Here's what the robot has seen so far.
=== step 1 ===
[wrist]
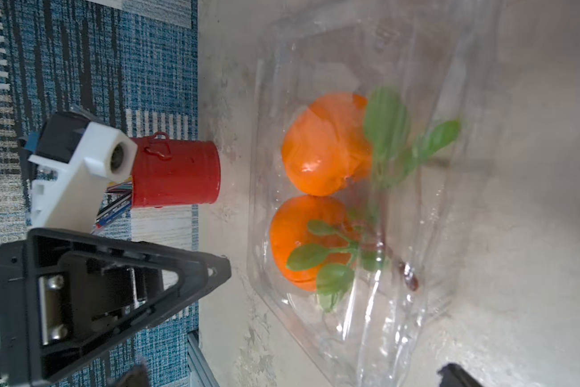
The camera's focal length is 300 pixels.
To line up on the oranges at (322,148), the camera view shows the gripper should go up.
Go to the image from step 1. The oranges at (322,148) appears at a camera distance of 18.3 cm.
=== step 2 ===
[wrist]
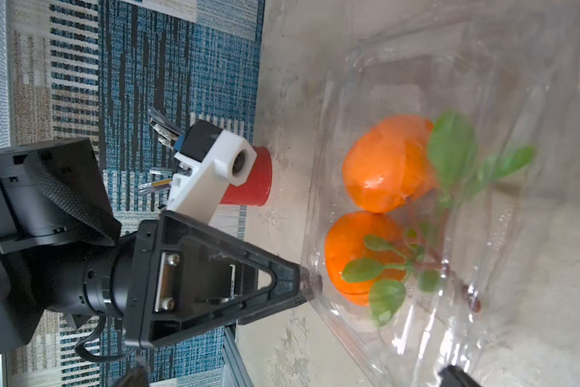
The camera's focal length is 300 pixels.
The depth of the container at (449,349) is 19.7 cm.
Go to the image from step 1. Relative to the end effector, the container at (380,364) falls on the right.
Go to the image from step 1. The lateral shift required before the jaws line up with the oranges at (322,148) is 1.6 cm to the right.
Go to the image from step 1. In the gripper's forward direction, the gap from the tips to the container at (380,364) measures 8.6 cm.
